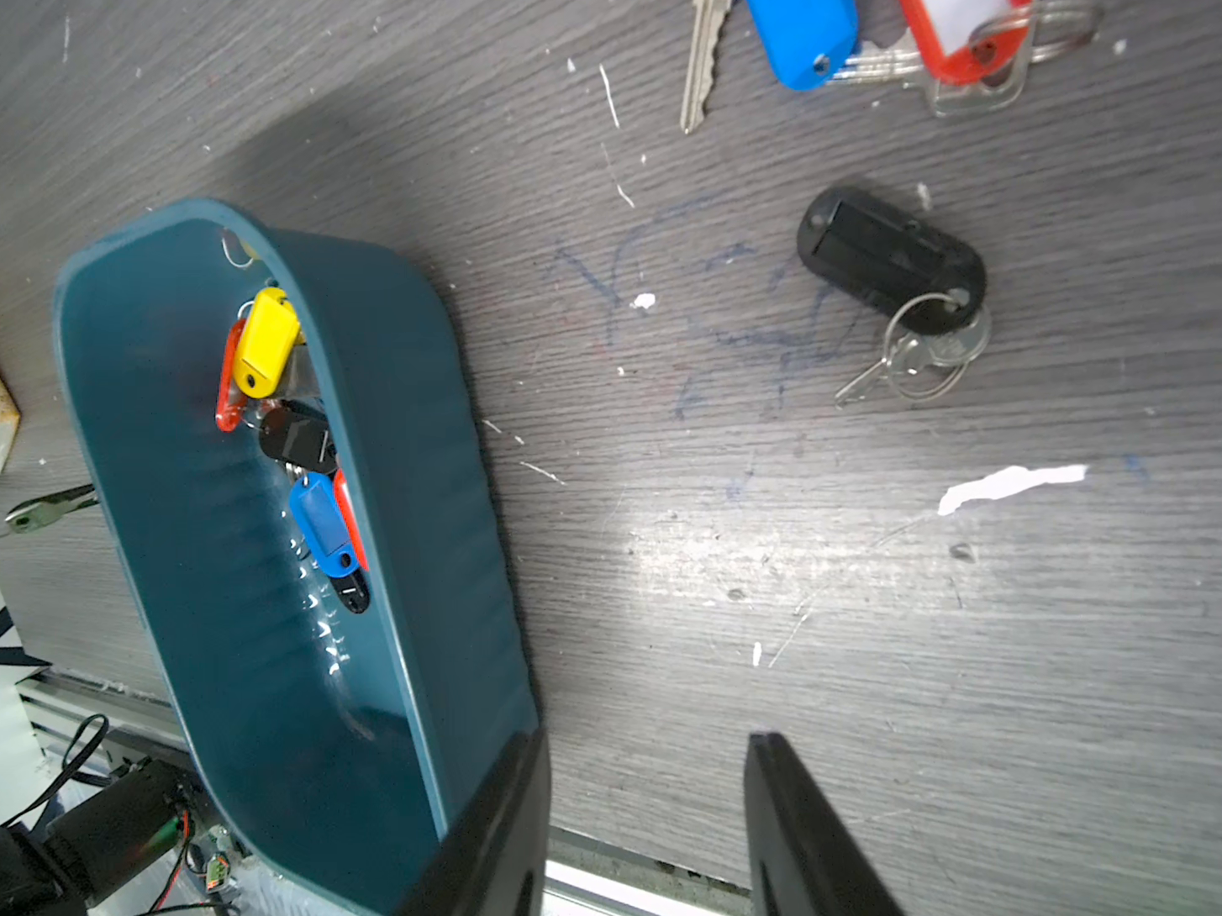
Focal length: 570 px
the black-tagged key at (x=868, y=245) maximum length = 4.9 centimeters.
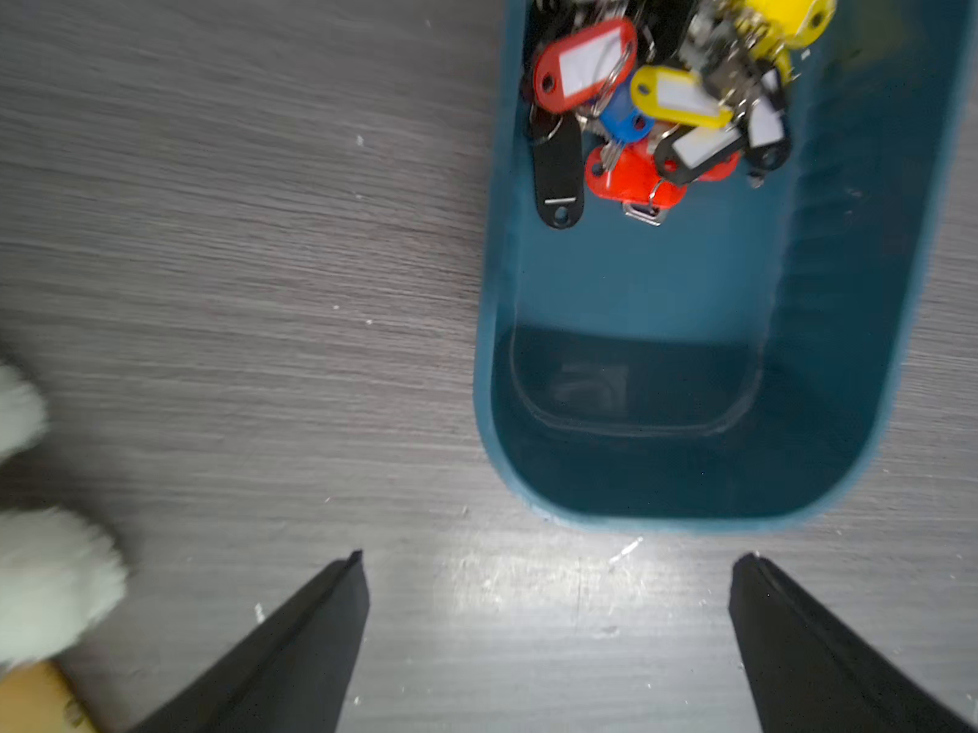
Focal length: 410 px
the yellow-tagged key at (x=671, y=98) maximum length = 4.2 centimeters.
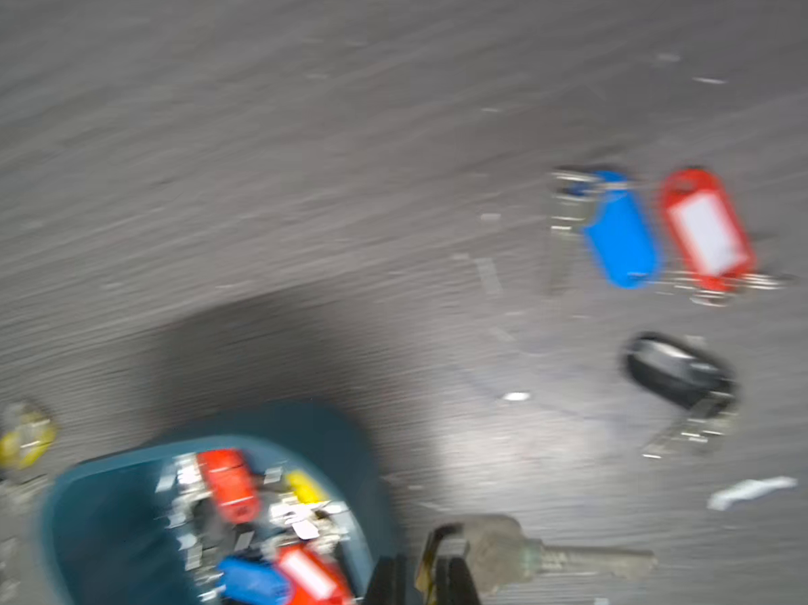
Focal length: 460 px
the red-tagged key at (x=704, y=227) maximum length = 5.2 centimeters.
